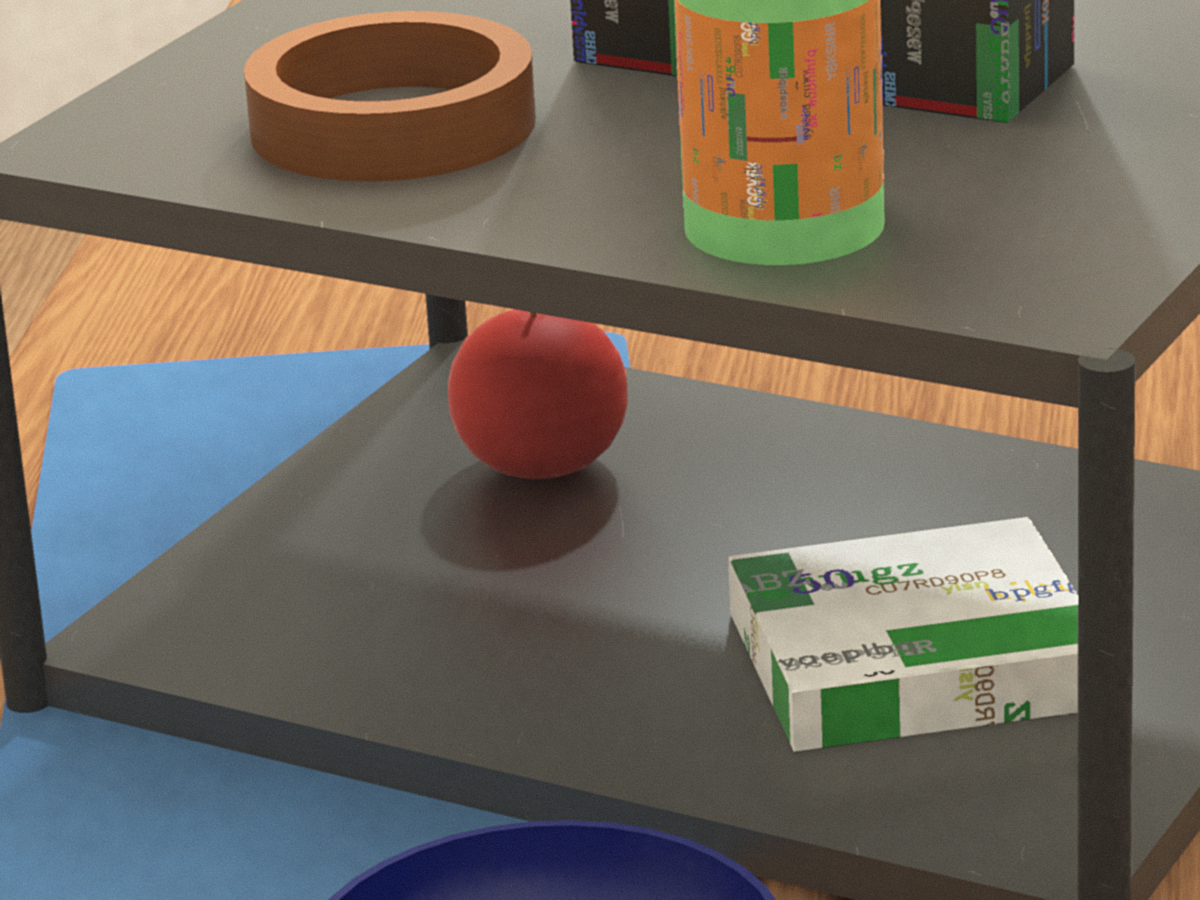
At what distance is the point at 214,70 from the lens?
1432 millimetres

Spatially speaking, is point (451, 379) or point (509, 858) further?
point (451, 379)

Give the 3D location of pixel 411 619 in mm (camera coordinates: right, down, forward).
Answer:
(-68, 61, 1457)

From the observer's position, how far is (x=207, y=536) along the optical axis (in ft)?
5.002

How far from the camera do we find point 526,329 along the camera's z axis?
152.8 cm

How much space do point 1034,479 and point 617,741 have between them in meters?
0.243

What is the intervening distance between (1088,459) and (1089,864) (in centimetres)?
13.9

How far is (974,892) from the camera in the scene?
1.282 meters

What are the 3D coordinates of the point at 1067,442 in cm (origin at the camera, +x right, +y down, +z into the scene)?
(18.5, -0.3, 160.5)

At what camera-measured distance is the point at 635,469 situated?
61.32 inches

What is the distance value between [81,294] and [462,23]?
0.442 metres

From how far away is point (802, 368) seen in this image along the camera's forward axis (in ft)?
5.512

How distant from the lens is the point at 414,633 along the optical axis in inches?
56.98

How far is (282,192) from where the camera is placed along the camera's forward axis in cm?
132.6

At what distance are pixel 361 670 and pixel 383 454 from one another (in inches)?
6.83

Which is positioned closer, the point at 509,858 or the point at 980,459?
the point at 509,858

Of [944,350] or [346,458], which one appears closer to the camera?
[944,350]
